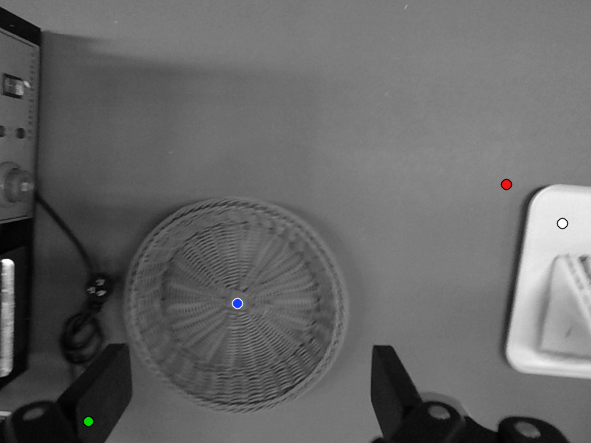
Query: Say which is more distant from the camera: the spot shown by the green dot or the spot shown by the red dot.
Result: The spot shown by the red dot
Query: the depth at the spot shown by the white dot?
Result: Roughly 0.566 m
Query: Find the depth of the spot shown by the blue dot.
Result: Roughly 0.572 m
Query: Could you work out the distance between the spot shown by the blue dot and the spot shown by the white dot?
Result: Roughly 0.460 m
